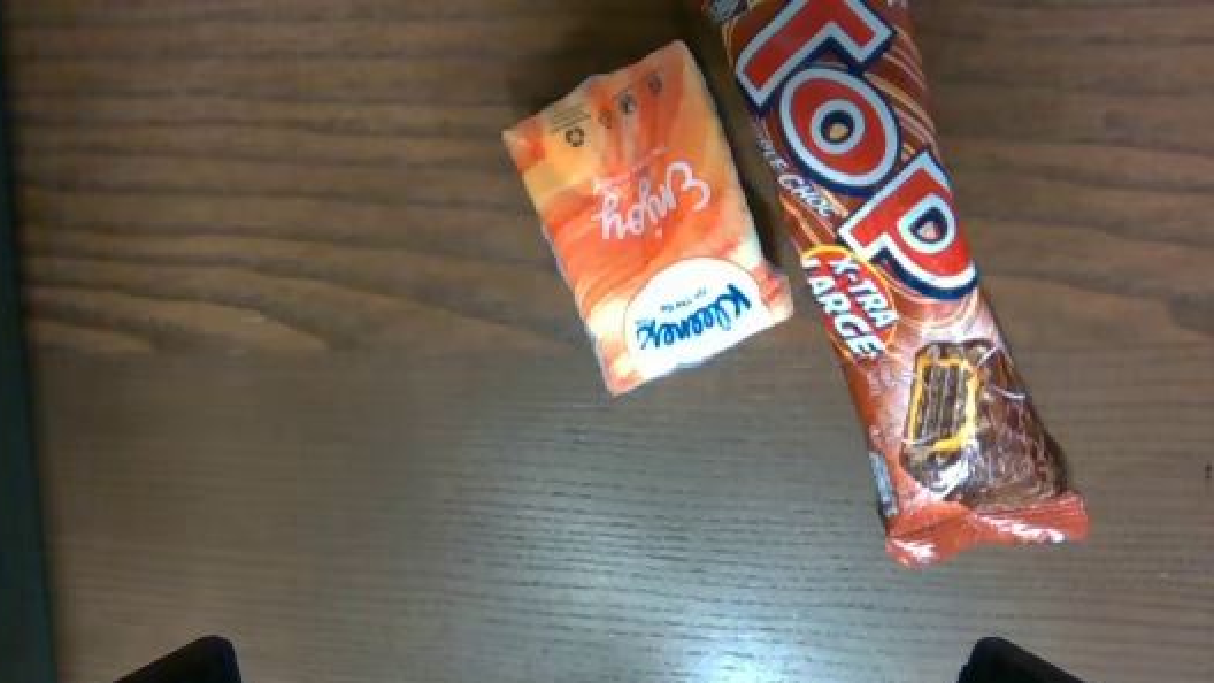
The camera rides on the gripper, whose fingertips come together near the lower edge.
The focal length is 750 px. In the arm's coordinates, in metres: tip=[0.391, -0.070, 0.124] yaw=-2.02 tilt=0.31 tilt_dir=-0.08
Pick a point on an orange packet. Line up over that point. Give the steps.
Orange packet: pixel (624, 162)
Spot straight below the gripper: (644, 455)
Offset right in the picture ≈ -0.005 m
Offset up in the picture ≈ 0.080 m
Picture right, in the arm's axes = (cos(yaw), sin(yaw)) = (cos(-2.02), sin(-2.02)) = (-0.434, -0.901)
Picture up, in the arm's axes = (-sin(yaw), cos(yaw)) = (0.901, -0.434)
Move = offset right * picture right + offset up * picture up = -0.005 * (-0.434, -0.901) + 0.080 * (0.901, -0.434) = (0.074, -0.030) m
Goal = tip + move = (0.391, -0.070) + (0.074, -0.030) = (0.465, -0.100) m
Distance to move = sqrt(0.074^2 + (-0.030)^2) = 0.080 m
Lined up to begin with (within 0.02 m)? 0.080 >= 0.02, so no
